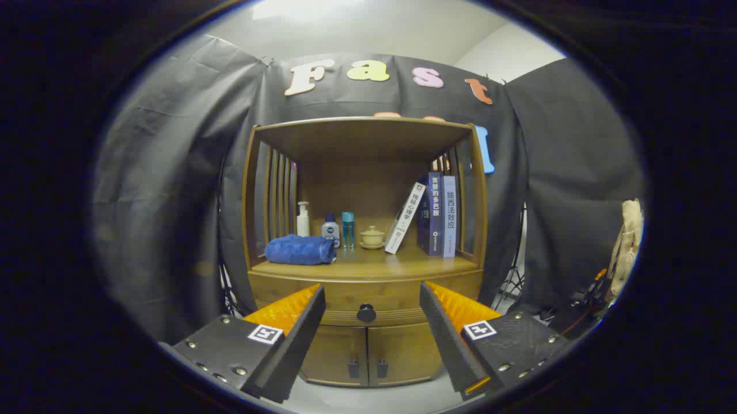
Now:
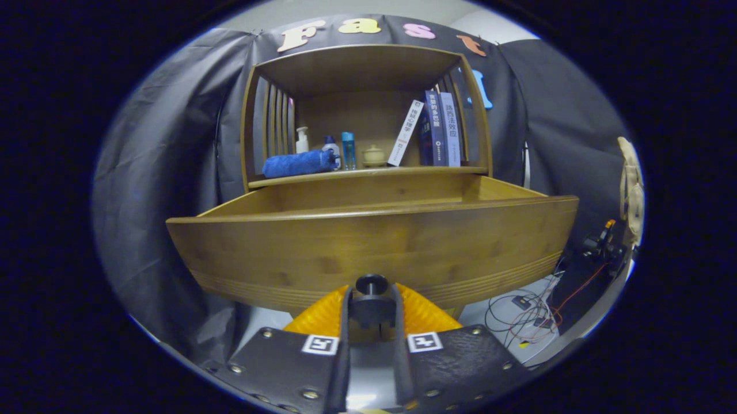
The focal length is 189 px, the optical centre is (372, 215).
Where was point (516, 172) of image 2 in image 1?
[512, 237]
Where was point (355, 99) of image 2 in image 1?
[358, 170]
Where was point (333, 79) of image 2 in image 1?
[336, 150]
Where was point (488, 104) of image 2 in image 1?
[489, 169]
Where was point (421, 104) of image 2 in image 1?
[423, 188]
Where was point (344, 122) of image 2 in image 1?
[345, 192]
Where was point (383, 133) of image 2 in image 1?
[383, 211]
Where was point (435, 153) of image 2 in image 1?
[431, 243]
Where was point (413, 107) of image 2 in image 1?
[415, 191]
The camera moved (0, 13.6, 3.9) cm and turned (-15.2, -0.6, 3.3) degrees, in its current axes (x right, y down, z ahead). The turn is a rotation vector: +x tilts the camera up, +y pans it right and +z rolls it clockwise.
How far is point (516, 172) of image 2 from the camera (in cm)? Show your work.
Match in image 1: (512, 237)
Lens distortion: too large to triangulate
Estimated depth ~ 80.0 cm
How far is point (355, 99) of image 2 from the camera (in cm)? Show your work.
Match in image 1: (358, 170)
Lens distortion: too large to triangulate
Estimated depth ~ 58.3 cm
